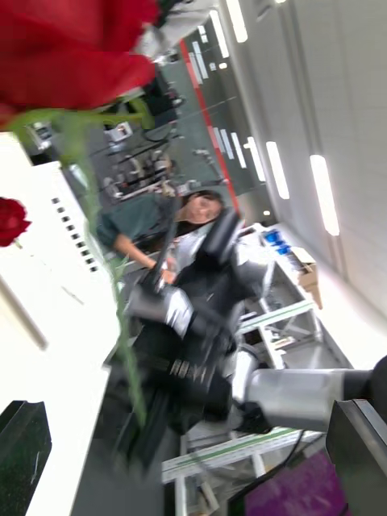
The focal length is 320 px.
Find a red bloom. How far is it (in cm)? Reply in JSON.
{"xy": [18, 221], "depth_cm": 59.4}
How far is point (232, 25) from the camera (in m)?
5.32
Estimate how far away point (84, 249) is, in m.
0.84
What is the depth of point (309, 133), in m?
4.35
